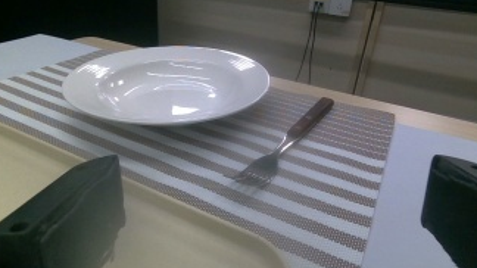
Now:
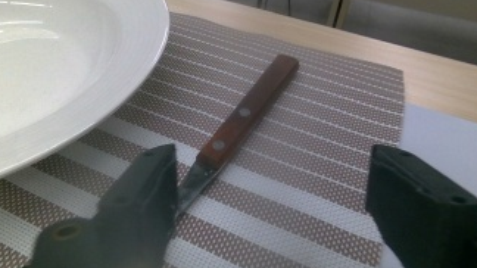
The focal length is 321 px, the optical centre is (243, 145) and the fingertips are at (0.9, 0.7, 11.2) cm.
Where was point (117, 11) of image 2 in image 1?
[242, 74]
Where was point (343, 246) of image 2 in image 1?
[365, 168]
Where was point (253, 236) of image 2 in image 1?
[320, 162]
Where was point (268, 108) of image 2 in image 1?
[319, 119]
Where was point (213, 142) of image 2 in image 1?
[294, 127]
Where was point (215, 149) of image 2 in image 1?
[297, 128]
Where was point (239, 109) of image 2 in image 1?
[305, 116]
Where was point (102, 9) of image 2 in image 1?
[233, 73]
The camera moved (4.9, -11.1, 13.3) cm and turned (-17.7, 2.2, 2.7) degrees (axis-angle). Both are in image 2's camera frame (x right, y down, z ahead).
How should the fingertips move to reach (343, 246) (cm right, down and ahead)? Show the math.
Same point in image 1: (365, 168)
Lens distortion: small
Corrected for the turn = (365, 168) rotated by (17.7, -2.2, -2.7) degrees = (353, 62)
Shift in y = 62 - 246 = -184 px
Pixels from centre = 62 - 145 = -83 px
Depth = (focal length * move down - pixels from centre * move ahead) / shift = (321 * (-11.1) - (-83) * 13.3) / (-184) = (-3563.1 - (-1103.9)) / (-184) = -2459.2 / (-184) = 13.4 cm
Right of the camera = (x - centre x) * depth / focal length = (343 - 243) * 13.4 / 321 = 4.2 cm
Down from the camera = (y - centre y) * depth / focal length = (246 - 145) * 13.4 / 321 = 4.2 cm
Offset = (right, down, depth) - fingertips = (4.2, 4.2, 13.4) - (0.9, 0.7, 11.2) = (3.3, 3.5, 2.2) cm
If I closed now, would that point be between the fingertips? no
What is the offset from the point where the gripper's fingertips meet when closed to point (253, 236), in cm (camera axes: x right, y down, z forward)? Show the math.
Same point in image 1: (320, 162)
Lens distortion: small
Corrected for the turn = (320, 162) rotated by (17.7, -2.2, -2.7) degrees = (308, 58)
Shift in y = 58 - 236 = -178 px
Pixels from centre = 58 - 145 = -87 px
Depth = (focal length * move down - pixels from centre * move ahead) / shift = (321 * (-11.1) - (-87) * 13.3) / (-178) = (-3563.1 - (-1157.1)) / (-178) = -2406 / (-178) = 13.5 cm
Right of the camera = (x - centre x) * depth / focal length = (253 - 243) * 13.5 / 321 = 0.4 cm
Down from the camera = (y - centre y) * depth / focal length = (236 - 145) * 13.5 / 321 = 3.8 cm
Offset = (right, down, depth) - fingertips = (0.4, 3.8, 13.5) - (0.9, 0.7, 11.2) = (-0.5, 3.1, 2.3) cm
If I closed now, would that point be between the fingertips? no
